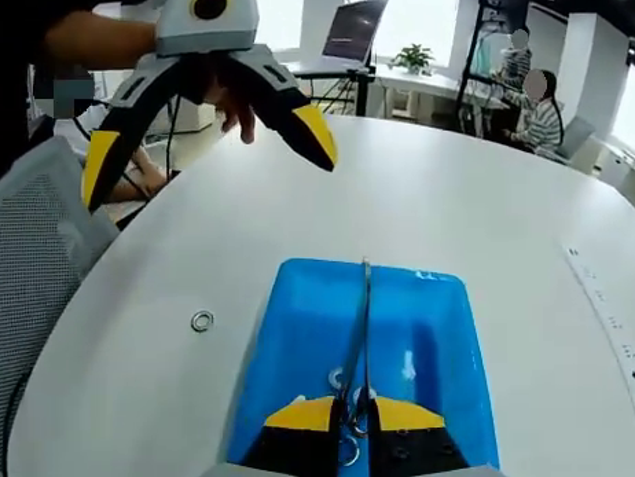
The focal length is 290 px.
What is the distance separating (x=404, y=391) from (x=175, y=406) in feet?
0.51

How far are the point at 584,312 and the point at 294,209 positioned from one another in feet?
1.17

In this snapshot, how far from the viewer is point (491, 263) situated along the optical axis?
0.27m

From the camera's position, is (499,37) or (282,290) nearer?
(282,290)

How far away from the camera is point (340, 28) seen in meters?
0.81

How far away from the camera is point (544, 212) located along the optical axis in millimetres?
372

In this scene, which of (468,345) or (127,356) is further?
(127,356)

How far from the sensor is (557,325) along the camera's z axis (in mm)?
198

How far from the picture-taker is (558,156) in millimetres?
1430

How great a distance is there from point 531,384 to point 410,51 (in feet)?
10.54

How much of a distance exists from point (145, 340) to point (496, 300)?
309 millimetres

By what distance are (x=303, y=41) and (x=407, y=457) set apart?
4378 millimetres

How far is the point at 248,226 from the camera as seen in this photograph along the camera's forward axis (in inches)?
12.29

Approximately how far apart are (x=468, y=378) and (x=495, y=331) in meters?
0.10

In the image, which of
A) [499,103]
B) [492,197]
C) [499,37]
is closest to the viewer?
[492,197]

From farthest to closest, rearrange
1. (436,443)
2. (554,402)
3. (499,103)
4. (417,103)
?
(417,103)
(499,103)
(554,402)
(436,443)

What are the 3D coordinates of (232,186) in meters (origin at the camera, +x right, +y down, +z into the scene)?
(-0.117, -0.073, 0.387)

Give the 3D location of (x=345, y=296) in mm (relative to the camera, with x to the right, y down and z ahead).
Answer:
(19, 40, 197)

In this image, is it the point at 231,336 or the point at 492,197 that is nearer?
the point at 231,336

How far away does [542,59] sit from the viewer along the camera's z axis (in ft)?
8.08

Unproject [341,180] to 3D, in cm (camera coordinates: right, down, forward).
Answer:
(3.2, -8.1, 40.1)

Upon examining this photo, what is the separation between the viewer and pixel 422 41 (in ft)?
10.21

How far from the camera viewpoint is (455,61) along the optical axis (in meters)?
3.14
